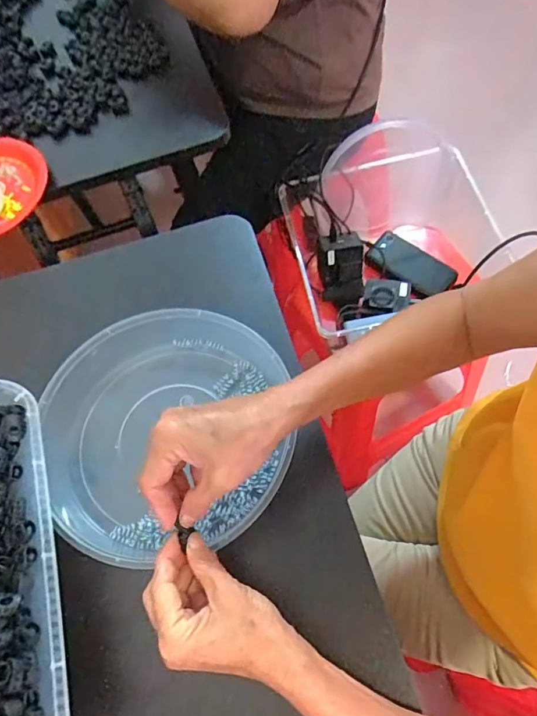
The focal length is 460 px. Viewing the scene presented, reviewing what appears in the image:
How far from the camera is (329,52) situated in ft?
2.753

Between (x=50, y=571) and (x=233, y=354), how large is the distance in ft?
0.813

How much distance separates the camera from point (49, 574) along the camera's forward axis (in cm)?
33.1

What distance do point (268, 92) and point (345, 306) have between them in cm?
40.2

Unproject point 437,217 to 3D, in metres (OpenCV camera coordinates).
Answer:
(0.327, -0.261, 0.899)

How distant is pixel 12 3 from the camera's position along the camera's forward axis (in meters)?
0.830

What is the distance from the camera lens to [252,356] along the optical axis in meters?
0.459

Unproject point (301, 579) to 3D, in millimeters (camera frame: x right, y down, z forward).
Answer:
(28, 188, 364)

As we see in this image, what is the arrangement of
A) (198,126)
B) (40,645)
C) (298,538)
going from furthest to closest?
(198,126)
(298,538)
(40,645)

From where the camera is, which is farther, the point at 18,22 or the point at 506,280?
the point at 18,22

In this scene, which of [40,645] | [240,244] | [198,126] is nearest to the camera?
[40,645]

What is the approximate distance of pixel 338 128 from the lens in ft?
3.159

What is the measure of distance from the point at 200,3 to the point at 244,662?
82.2cm

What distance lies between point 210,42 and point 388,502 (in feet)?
2.438

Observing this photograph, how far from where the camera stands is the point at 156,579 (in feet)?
0.987

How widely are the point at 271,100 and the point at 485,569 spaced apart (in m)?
0.837

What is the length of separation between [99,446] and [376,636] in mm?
336

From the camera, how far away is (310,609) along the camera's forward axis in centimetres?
35.3

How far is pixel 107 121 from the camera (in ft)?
2.269

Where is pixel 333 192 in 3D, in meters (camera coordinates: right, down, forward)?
(0.118, -0.280, 0.841)

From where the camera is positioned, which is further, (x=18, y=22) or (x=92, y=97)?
(x=18, y=22)

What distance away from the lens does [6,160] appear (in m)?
0.665

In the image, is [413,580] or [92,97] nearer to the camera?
[413,580]
